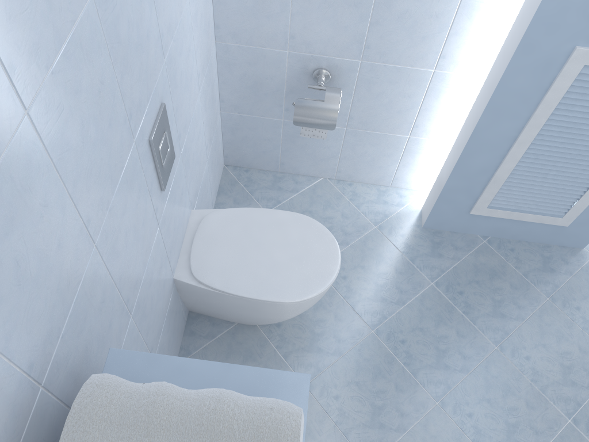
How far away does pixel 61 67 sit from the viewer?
2.34 ft

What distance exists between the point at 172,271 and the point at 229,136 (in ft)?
2.58

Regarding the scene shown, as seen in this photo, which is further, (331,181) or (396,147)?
(331,181)

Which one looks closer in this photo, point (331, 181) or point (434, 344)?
point (434, 344)

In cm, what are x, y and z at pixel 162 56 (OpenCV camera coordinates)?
(-30, -38, 117)

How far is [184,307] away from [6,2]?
1.38m

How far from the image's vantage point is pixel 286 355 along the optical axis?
6.08 ft

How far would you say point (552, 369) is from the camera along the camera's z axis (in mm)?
1896

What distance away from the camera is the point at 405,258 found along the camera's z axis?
6.92 ft

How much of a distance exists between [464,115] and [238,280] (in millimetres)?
1044

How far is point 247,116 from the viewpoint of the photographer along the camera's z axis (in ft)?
6.68

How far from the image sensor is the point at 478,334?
1.95 metres

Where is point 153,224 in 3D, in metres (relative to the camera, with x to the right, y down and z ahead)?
(-0.35, 0.01, 1.28)

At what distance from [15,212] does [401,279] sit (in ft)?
5.35

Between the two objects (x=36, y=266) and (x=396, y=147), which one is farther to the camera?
(x=396, y=147)

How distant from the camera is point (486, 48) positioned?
65.1 inches

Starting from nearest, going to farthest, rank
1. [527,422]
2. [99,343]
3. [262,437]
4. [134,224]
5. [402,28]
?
[262,437] → [99,343] → [134,224] → [402,28] → [527,422]

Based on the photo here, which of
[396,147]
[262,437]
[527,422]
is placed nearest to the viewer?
[262,437]

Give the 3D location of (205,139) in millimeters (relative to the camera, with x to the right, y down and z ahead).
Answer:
(-314, -288, 1804)

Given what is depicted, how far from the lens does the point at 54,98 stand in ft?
2.31

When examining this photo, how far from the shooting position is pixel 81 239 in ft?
2.82

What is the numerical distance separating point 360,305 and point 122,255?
113 centimetres

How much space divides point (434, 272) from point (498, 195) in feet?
1.30
